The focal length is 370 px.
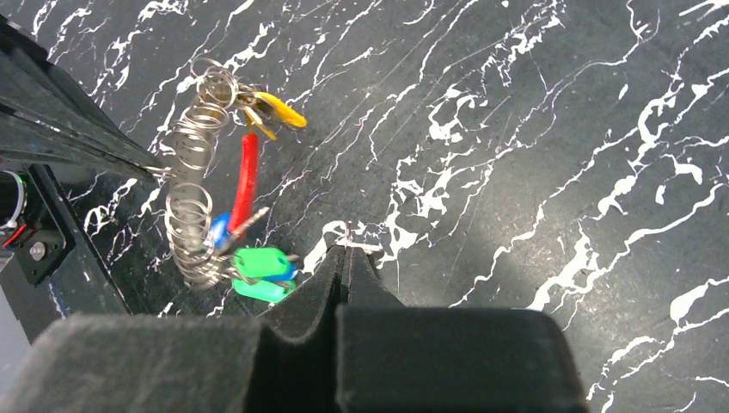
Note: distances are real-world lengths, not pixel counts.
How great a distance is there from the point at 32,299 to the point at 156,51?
0.298 metres

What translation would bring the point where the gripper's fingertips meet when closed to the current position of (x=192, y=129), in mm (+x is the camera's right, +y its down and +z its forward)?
(-88, -62, 56)

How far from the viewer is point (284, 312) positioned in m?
0.080

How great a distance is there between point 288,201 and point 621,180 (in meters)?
0.237

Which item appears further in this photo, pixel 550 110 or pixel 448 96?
pixel 448 96

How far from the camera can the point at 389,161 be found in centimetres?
28.3

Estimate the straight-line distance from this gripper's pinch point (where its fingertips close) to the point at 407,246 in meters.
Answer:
0.128

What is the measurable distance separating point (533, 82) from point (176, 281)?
1.104 ft

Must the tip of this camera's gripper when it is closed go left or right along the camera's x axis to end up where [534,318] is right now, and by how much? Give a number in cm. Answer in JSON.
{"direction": "right", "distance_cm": 2.3}

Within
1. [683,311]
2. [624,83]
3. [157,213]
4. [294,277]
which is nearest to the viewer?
[683,311]

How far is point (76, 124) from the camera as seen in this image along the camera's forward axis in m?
0.163

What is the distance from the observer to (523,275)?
24.4cm

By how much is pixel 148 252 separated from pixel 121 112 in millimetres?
154

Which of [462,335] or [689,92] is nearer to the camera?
[462,335]

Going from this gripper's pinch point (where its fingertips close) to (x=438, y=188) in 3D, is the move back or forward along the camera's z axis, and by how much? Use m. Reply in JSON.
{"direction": "forward", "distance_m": 0.120}

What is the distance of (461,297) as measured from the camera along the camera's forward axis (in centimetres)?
25.5

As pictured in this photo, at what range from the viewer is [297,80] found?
31.8cm

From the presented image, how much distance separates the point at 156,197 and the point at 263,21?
0.194 metres

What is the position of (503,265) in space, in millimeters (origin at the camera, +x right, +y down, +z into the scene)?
(92, 37, 249)

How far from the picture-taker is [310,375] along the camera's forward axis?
0.052m

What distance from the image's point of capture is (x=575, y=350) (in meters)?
0.229

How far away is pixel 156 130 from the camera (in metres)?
0.366

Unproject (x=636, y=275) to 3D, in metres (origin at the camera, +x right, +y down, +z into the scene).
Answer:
(0.165, 0.040, 0.224)

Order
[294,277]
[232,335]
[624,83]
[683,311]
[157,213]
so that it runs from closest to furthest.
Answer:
[232,335] → [683,311] → [624,83] → [294,277] → [157,213]

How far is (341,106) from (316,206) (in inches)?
3.27

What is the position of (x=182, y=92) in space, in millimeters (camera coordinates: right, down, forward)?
(-178, -115, 360)

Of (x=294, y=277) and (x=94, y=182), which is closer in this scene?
(x=294, y=277)
